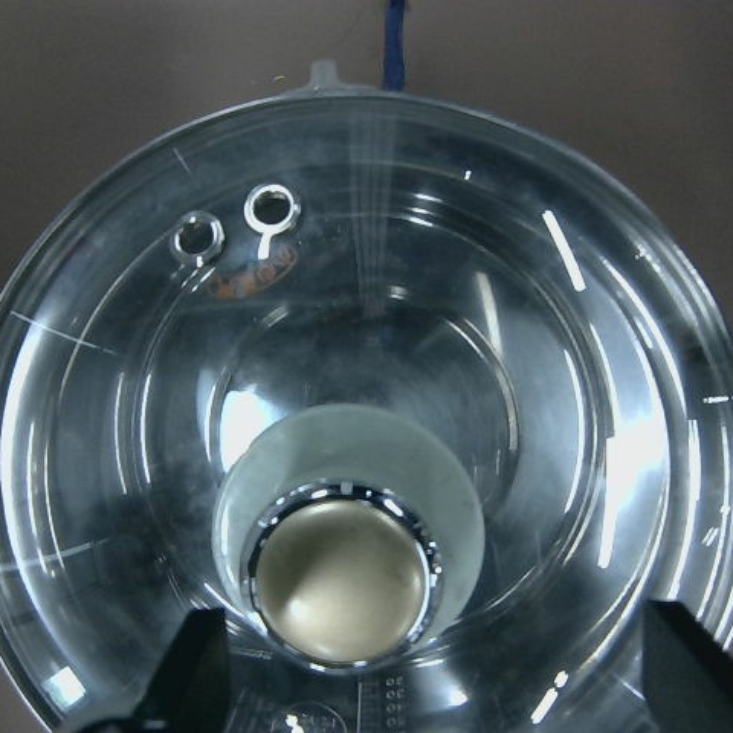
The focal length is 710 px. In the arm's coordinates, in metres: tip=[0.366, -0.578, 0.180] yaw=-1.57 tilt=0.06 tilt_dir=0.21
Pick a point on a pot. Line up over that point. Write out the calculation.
Pot: at (359, 374)
Spot straight below the gripper: (429, 622)
Error right in the image ≈ -0.021 m
Error up in the image ≈ 0.047 m
Image right, in the arm's axes = (cos(yaw), sin(yaw)) = (cos(-1.57), sin(-1.57)) = (0.001, -1.000)
Image up, in the arm's axes = (-sin(yaw), cos(yaw)) = (1.000, 0.001)
Move = error right * image right + error up * image up = -0.021 * (0.001, -1.000) + 0.047 * (1.000, 0.001) = (0.047, 0.021) m
New position = tip + move = (0.366, -0.578) + (0.047, 0.021) = (0.413, -0.557) m
Distance to move = sqrt(0.047^2 + 0.021^2) = 0.051 m
Lined up before moving (within 0.02 m)? 0.051 >= 0.02, so no
